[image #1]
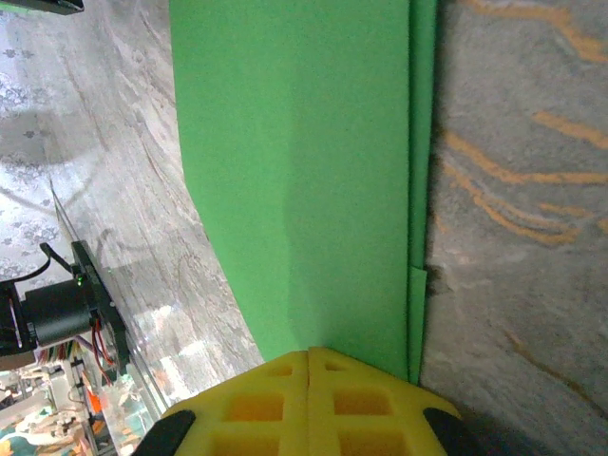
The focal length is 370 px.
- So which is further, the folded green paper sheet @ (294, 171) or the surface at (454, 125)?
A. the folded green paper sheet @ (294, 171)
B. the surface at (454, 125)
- A
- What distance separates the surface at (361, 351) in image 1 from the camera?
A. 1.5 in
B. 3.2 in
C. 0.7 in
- B
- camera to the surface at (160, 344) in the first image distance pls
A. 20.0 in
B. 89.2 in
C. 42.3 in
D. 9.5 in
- D
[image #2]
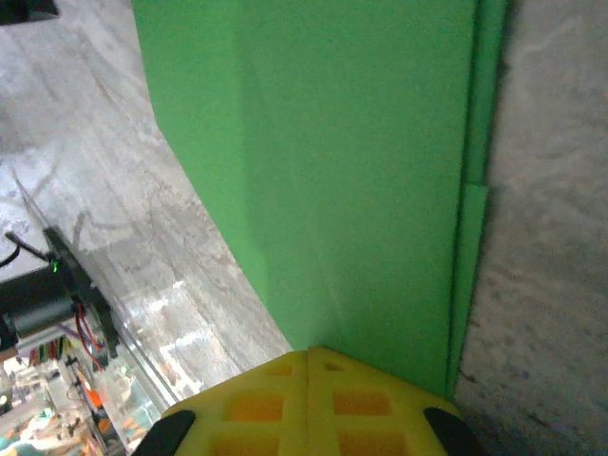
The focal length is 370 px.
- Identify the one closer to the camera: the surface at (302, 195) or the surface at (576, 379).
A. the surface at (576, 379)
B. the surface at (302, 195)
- A
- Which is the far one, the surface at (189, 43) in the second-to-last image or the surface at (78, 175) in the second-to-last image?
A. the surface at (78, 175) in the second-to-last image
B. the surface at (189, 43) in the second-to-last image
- A
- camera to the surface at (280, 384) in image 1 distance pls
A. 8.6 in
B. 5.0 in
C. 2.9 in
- C
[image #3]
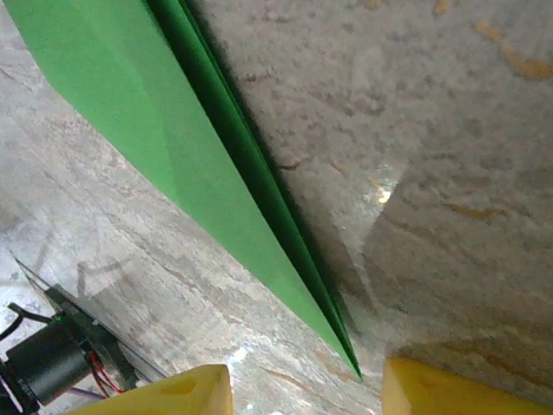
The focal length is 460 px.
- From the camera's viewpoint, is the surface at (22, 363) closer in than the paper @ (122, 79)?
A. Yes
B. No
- B
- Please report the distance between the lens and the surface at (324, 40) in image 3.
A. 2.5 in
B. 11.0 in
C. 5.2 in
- A
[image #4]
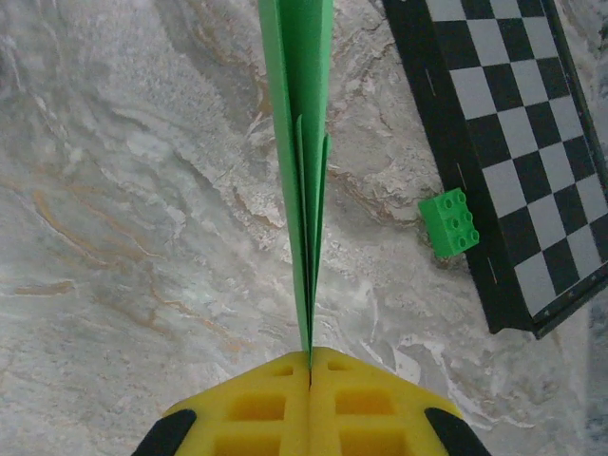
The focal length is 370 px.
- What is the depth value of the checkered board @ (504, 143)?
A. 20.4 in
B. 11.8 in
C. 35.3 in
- B
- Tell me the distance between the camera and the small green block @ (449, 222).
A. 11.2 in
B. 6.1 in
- A
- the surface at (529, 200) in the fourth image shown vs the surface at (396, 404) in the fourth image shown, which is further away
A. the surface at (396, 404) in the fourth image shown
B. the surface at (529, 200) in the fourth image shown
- B
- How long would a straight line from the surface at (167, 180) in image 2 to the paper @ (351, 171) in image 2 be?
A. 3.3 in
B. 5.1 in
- A
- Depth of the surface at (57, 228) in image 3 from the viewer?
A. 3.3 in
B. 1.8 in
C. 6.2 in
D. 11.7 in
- D
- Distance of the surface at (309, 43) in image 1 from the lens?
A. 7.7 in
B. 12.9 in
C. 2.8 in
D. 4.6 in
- C
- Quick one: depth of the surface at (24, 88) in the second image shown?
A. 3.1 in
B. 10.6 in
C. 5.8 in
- B
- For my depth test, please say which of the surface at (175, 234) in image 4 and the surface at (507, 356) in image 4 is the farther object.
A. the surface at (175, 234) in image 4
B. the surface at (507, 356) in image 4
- B
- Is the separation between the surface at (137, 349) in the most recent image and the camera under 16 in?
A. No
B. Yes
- B
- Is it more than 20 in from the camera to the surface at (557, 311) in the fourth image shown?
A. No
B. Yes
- A
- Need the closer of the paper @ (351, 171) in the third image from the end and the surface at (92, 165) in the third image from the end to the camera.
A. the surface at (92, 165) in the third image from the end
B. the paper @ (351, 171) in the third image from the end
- B
